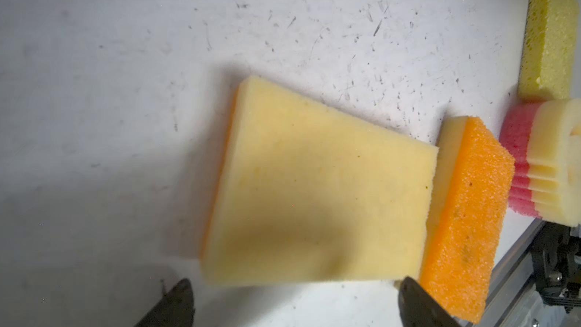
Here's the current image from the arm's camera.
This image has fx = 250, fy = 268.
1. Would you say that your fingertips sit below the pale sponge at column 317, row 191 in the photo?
yes
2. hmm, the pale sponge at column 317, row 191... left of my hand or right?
right
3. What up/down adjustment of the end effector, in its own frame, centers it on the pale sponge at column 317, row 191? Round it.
1 in up
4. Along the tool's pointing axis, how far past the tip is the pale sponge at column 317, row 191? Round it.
1 in
